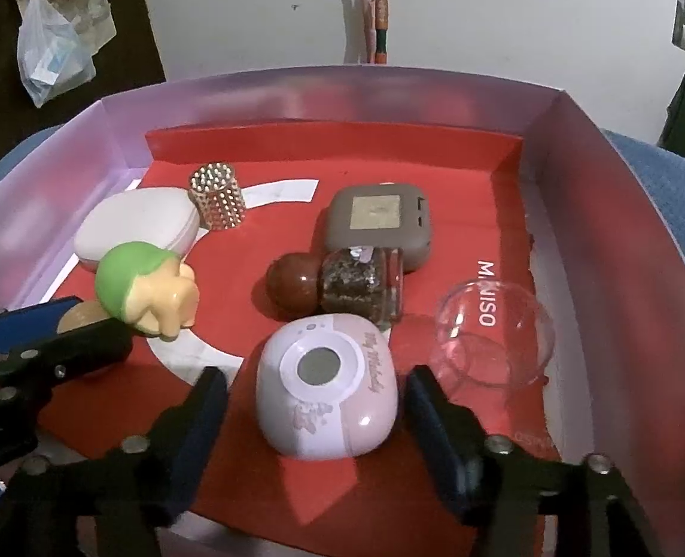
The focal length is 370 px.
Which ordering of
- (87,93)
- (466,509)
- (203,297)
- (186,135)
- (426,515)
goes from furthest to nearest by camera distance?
(87,93), (186,135), (203,297), (426,515), (466,509)

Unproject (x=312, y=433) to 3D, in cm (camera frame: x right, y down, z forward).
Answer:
(-0.8, 4.5, 10.0)

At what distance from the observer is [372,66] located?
6.92 inches

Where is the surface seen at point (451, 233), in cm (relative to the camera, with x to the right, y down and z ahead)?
(5.6, -2.2, 18.0)

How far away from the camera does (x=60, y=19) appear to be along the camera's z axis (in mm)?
494

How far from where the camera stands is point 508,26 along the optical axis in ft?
2.611

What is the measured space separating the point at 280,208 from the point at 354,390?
13.1 cm

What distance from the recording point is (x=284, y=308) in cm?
14.9

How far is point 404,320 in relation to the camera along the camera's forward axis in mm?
149

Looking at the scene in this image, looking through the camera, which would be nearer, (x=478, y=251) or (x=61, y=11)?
(x=478, y=251)

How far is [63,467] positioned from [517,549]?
0.315 feet

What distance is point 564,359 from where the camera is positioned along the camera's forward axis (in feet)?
0.423

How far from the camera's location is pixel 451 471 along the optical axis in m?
0.072

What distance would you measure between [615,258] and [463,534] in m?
0.113

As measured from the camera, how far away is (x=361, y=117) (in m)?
0.200

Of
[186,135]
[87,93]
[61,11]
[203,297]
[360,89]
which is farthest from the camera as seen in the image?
[87,93]

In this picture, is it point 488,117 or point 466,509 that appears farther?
point 488,117

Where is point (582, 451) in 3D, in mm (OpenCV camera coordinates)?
(90, 63, 103)

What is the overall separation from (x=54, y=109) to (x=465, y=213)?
3.334 feet

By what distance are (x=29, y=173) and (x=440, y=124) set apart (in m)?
0.256

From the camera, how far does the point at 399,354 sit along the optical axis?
13.8 centimetres

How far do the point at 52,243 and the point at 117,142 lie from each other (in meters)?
0.096

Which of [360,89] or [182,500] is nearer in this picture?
[182,500]
